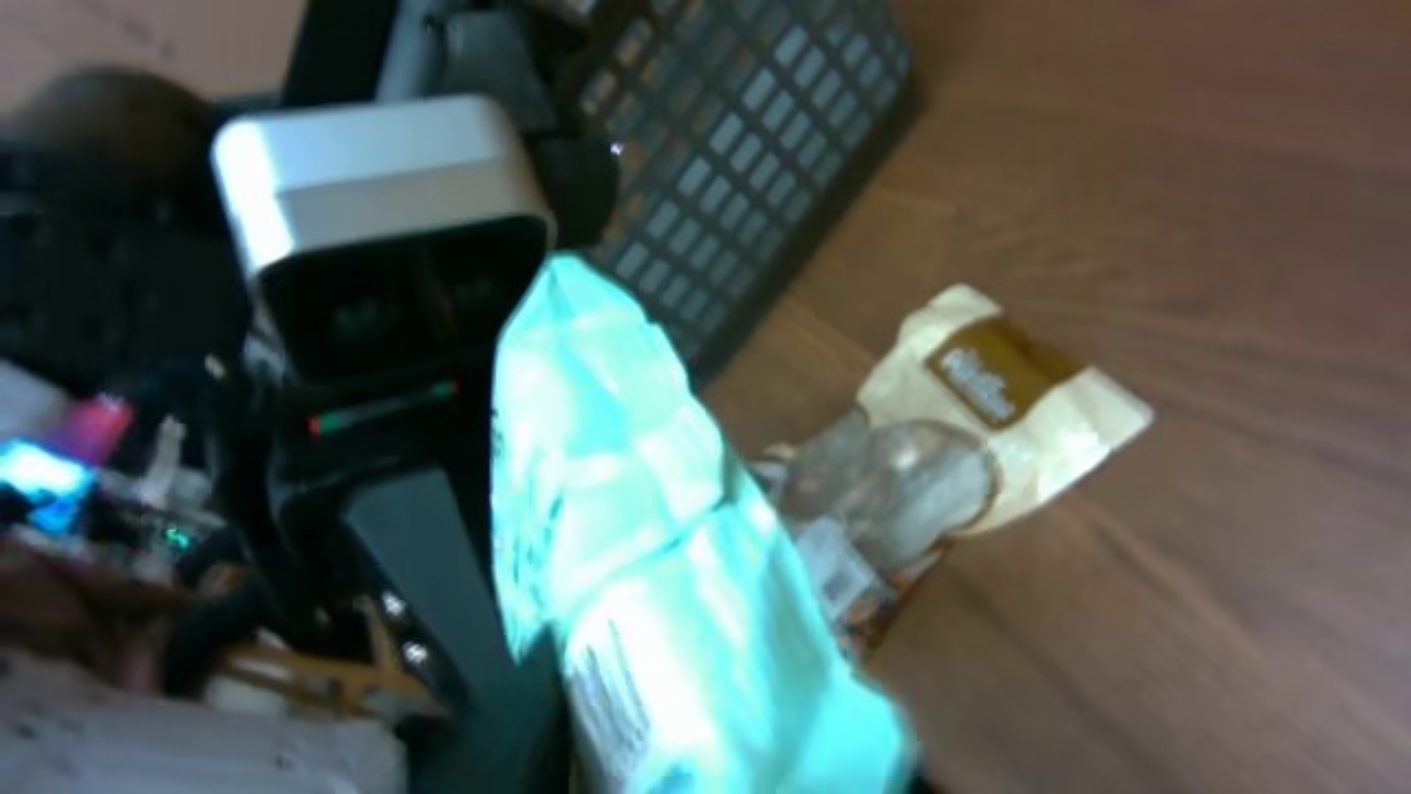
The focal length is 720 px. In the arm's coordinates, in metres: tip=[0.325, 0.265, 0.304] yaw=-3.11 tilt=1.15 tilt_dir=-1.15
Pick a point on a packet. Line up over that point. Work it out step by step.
Packet: at (986, 417)
Where the gripper would land: (698, 657)
Offset right in the image ≈ -0.037 m (measured in the arm's xy plane; from this camera angle, the point appears right of the landing spot)
Offset up in the image ≈ 0.188 m
Image right, in the arm's axes = (cos(yaw), sin(yaw)) = (cos(-3.11), sin(-3.11)) = (-1.000, -0.032)
Image up, in the arm's axes = (-sin(yaw), cos(yaw)) = (0.032, -1.000)
Move = offset right × image right + offset up × image up = -0.037 × (-1.000, -0.032) + 0.188 × (0.032, -1.000) = (0.043, -0.187) m
Goal = tip + move = (0.325, 0.265) + (0.043, -0.187) = (0.368, 0.078) m
Length of the move = √(0.043² + (-0.187)²) = 0.192 m
Already lined up (within 0.02 m)? 0.192 ≥ 0.02, so no
